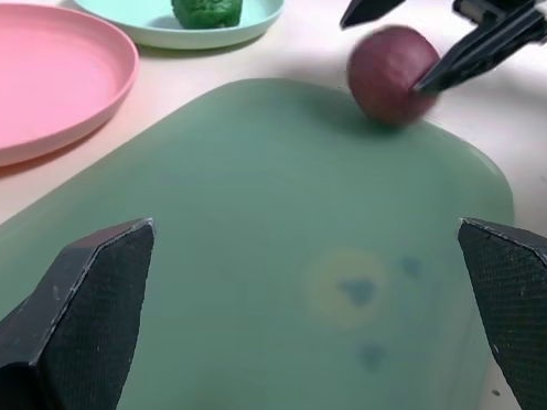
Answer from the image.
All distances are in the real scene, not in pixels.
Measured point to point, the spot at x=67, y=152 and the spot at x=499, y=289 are 23.3 centimetres apart.
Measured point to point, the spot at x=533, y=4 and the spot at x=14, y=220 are 29.7 centimetres apart.
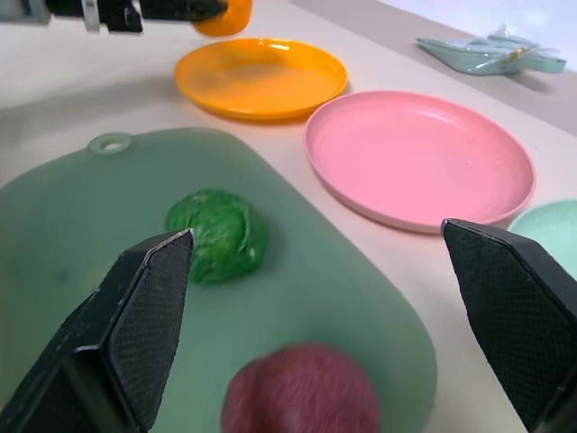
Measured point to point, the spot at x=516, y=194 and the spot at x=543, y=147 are 12.1 centimetres apart.
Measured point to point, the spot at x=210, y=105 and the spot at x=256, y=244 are 20.7 centimetres apart.
